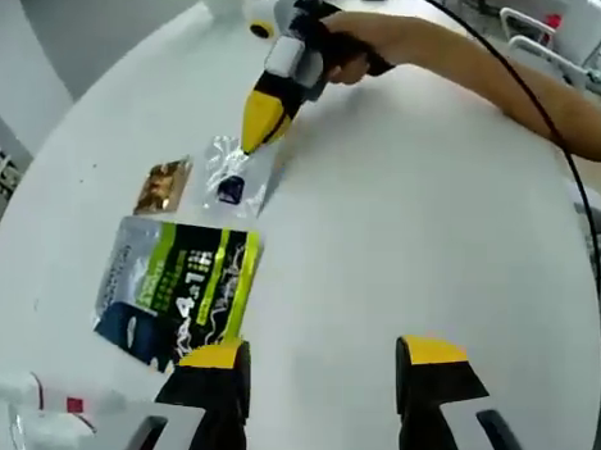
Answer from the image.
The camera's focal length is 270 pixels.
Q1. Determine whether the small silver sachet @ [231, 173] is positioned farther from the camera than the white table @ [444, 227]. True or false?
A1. True

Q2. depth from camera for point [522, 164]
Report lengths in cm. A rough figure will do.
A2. Approximately 18 cm

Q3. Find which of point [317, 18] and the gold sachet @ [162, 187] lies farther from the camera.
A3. The gold sachet @ [162, 187]

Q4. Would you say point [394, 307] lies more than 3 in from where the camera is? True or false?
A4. True

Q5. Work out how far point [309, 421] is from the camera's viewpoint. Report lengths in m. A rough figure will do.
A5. Approximately 0.13 m

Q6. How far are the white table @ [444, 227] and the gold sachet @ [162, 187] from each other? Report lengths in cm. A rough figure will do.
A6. Approximately 26 cm

